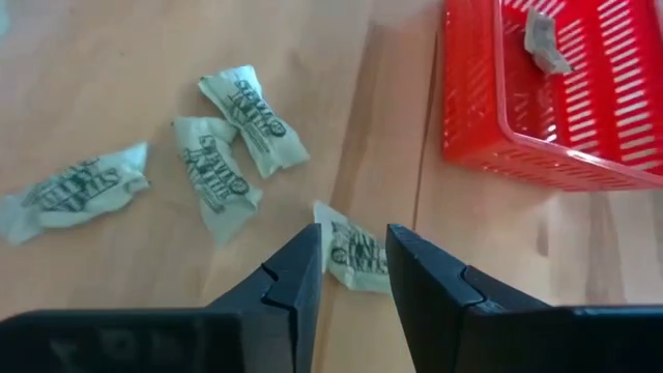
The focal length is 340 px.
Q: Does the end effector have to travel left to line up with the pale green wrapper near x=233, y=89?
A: Yes.
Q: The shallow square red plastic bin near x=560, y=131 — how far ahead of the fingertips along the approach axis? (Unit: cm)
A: 11.5 cm forward.
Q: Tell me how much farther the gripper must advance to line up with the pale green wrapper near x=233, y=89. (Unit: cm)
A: I'd say 6.0 cm.
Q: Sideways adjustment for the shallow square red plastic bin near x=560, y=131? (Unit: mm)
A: About 136 mm to the right.
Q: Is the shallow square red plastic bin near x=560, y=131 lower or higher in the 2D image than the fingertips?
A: In the 2D image, the shallow square red plastic bin near x=560, y=131 appears higher than the fingertips.
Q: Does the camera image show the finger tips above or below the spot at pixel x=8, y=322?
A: In the camera image, the finger tips are above the spot at pixel x=8, y=322.
